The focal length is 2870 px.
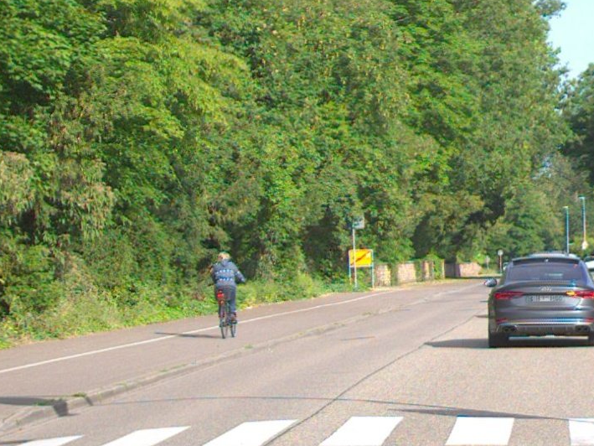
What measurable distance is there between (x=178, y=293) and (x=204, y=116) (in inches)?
198

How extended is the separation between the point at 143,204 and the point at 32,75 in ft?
25.0

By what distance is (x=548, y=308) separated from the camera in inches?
1710

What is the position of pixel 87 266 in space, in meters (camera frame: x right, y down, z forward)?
(-4.48, 0.92, 61.61)

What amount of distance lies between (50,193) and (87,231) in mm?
7180

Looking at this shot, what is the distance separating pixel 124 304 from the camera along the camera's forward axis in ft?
207

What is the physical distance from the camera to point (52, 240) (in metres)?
60.9

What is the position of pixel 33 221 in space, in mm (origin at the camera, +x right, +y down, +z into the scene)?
(-5108, -23, 55830)

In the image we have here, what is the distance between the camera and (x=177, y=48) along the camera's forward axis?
7049cm

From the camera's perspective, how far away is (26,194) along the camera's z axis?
52904mm

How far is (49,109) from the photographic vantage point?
57.7m

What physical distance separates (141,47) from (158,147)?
5.77m

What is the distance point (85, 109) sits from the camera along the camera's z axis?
5730 cm

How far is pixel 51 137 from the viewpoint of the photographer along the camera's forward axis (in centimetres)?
5501

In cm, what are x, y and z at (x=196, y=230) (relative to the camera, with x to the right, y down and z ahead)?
(-270, 21, 7748)

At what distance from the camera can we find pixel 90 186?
202 feet
